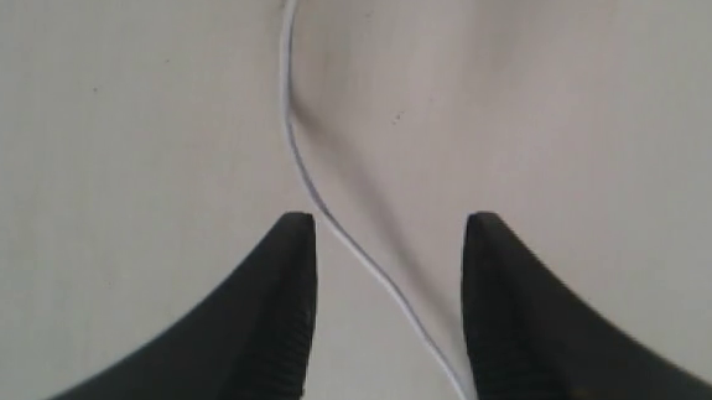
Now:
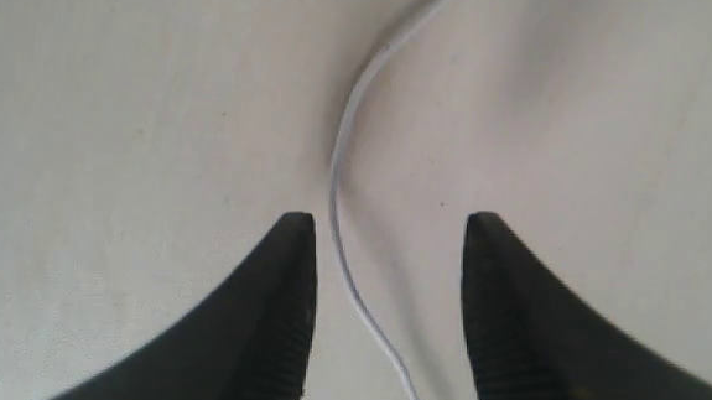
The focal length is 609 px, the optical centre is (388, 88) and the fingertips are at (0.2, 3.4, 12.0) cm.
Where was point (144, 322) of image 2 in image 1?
[130, 281]
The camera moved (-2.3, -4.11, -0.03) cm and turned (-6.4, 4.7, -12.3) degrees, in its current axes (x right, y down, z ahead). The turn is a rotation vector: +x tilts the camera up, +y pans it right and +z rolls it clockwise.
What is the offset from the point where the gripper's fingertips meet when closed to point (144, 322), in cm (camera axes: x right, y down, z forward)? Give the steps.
Same point in image 1: (130, 281)
Lens distortion: small
Corrected for the turn = (130, 281) rotated by (6.4, -4.7, 12.3) degrees = (47, 150)
Parallax in y = 150 − 322 = -172 px
Pixels from centre = 150 − 88 = 62 px
Depth = (focal length × move down − pixels from centre × move ahead) / parallax = (609 × (-4.11) − 62 × (-0.03)) / (-172) = (-2502.99 − (-1.86)) / (-172) = -2501.13 / (-172) = 14.5 cm
Right of the camera = (x − centre x) × depth / focal length = (144 − 388) × 14.5 / 609 = -5.8 cm
Down from the camera = (y − centre y) × depth / focal length = (322 − 88) × 14.5 / 609 = 5.6 cm
From the fingertips = (right, down, depth) − fingertips = (-5.8, 5.6, 14.5) − (0.2, 3.4, 12.0) = (-6.0, 2.2, 2.5) cm
Between the fingers? no
